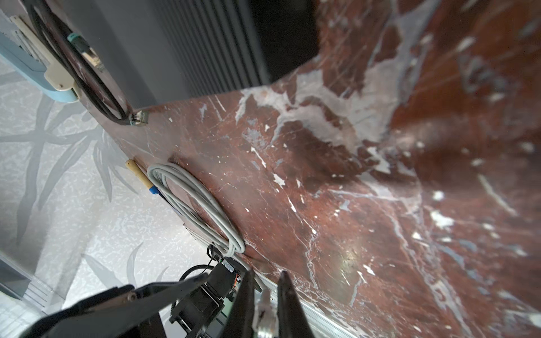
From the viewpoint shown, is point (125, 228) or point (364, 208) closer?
point (364, 208)

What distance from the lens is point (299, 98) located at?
8.3cm

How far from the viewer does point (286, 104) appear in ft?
0.29

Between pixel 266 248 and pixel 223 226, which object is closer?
pixel 266 248

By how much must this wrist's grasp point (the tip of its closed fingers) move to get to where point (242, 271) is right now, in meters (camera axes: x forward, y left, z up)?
(0.342, 0.048, -0.167)

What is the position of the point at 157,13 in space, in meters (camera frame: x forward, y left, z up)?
(0.066, 0.037, 0.051)

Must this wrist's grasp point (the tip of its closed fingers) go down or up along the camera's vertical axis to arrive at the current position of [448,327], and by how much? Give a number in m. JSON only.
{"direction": "down", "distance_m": 0.035}

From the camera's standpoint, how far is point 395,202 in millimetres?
84

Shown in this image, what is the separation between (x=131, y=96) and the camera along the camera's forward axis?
13.2cm

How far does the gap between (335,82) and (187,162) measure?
0.20m

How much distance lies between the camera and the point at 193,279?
0.397 feet

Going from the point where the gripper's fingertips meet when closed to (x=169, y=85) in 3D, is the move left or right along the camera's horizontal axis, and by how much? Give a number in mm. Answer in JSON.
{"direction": "left", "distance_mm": 45}

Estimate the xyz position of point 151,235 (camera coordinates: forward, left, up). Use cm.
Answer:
(65.4, 38.5, -20.8)

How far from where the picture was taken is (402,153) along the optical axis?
0.229 ft

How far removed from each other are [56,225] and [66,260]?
9.6 centimetres

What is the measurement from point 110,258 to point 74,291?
10.2 cm

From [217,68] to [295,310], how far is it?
8.2 centimetres

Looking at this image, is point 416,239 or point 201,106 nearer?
point 416,239

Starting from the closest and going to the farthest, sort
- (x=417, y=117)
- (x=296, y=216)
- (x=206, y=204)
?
1. (x=417, y=117)
2. (x=296, y=216)
3. (x=206, y=204)

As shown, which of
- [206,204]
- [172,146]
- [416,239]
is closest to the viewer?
[416,239]

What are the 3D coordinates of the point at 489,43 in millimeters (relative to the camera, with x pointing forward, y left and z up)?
(43, -51, 27)

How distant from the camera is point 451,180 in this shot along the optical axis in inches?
2.55

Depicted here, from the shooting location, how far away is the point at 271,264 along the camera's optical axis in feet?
0.89

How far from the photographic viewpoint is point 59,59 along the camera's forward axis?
0.30m

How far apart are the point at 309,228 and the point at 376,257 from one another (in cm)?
4.6

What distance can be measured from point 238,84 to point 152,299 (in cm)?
12.5

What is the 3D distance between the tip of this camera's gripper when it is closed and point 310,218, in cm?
5.6
